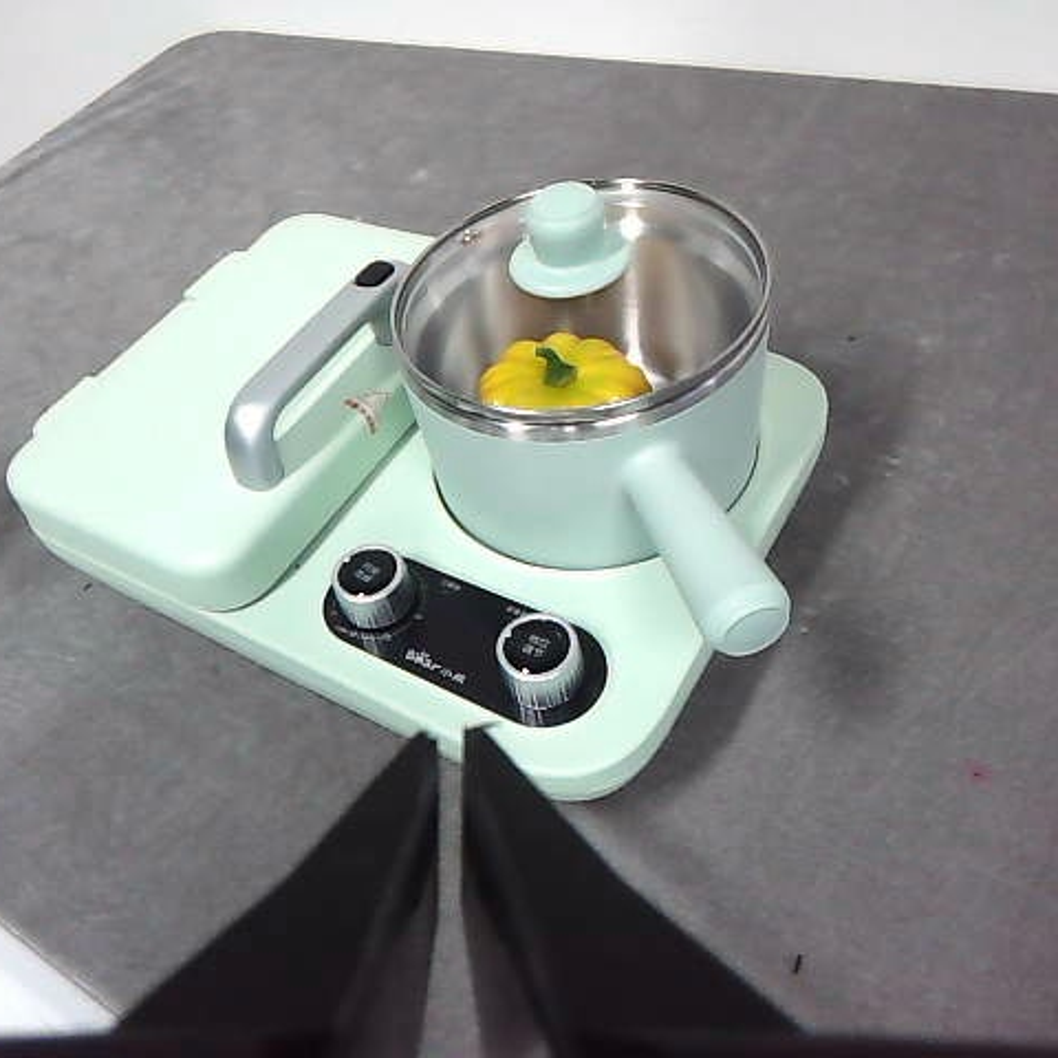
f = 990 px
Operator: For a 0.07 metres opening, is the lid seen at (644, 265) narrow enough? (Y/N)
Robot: N
